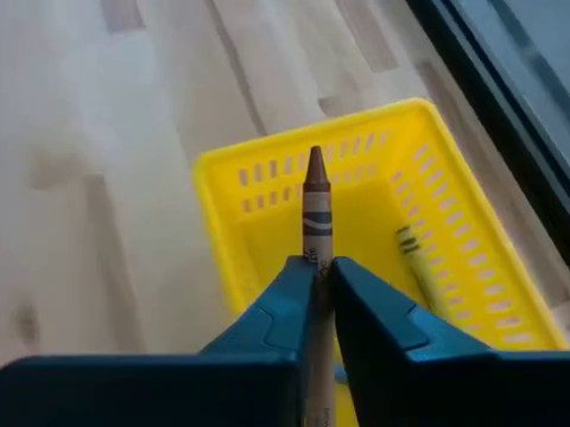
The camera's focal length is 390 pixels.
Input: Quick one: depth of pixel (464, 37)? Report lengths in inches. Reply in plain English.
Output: It's roughly 9.7 inches from the lens.
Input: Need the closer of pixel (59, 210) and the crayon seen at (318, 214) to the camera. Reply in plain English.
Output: I'd say the crayon seen at (318, 214).
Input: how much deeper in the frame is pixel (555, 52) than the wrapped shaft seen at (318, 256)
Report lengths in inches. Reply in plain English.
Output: Approximately 7.1 inches.
